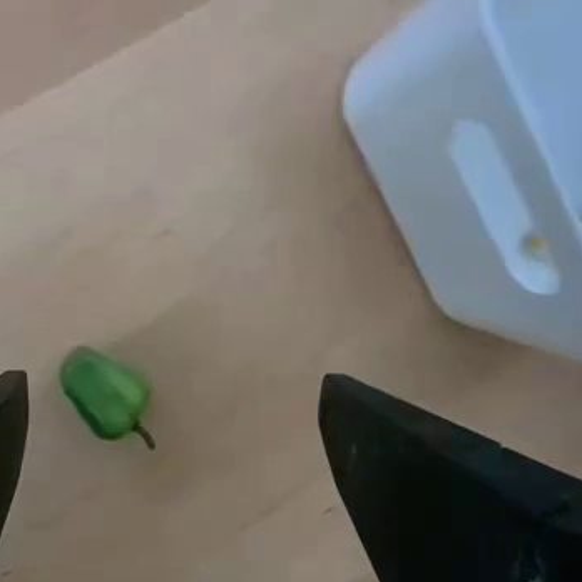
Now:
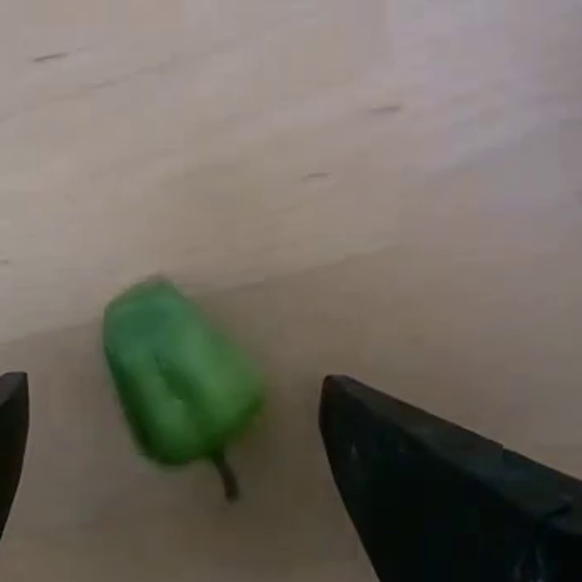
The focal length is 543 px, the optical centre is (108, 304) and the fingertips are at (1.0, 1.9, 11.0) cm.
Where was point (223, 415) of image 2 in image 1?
[134, 404]
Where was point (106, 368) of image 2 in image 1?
[68, 400]
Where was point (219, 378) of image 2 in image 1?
[128, 385]
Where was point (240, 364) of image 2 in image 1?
[136, 375]
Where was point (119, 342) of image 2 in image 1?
[73, 385]
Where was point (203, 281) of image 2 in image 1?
[104, 338]
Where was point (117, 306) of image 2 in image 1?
[66, 368]
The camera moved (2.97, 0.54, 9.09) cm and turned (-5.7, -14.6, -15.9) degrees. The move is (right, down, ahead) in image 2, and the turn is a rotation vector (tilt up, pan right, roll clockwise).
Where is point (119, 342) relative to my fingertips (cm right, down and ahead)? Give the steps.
Match in image 1: (73, 385)
Lens distortion: small
Corrected for the turn = (73, 385) rotated by (5.7, 14.6, 15.9) degrees = (197, 338)
Shift in x = 197 - 119 = 78 px
Pixels from centre = 197 - 108 = 89 px
Depth = (focal length * move right - pixels from centre * move ahead) / shift = (543 * 2.97 - 89 * 9.09) / 78 = (1612.71 - 809.01) / 78 = 803.7 / 78 = 10.3 cm
Right of the camera = (x - centre x) * depth / focal length = (119 - 108) * 10.3 / 543 = 0.2 cm
Down from the camera = (y - centre y) * depth / focal length = (342 - 304) * 10.3 / 543 = 0.7 cm
From the fingertips = (right, down, depth) - fingertips = (0.2, 0.7, 10.3) - (1.0, 1.9, 11.0) = (-0.8, -1.2, -0.7) cm
If I closed now, would that point be between the fingertips? maybe
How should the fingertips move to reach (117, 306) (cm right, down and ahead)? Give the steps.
Match in image 1: (66, 368)
Lens distortion: small
Corrected for the turn = (66, 368) rotated by (5.7, 14.6, 15.9) degrees = (195, 320)
Shift in x = 195 - 117 = 78 px
Pixels from centre = 195 - 108 = 87 px
Depth = (focal length * move right - pixels from centre * move ahead) / shift = (543 * 2.97 - 87 * 9.09) / 78 = (1612.71 - 790.83) / 78 = 821.88 / 78 = 10.5 cm
Right of the camera = (x - centre x) * depth / focal length = (117 - 108) * 10.5 / 543 = 0.2 cm
Down from the camera = (y - centre y) * depth / focal length = (306 - 304) * 10.5 / 543 = 0.0 cm
From the fingertips = (right, down, depth) - fingertips = (0.2, 0.0, 10.5) - (1.0, 1.9, 11.0) = (-0.8, -1.9, -0.5) cm
If I closed now, would that point be between the fingertips? no
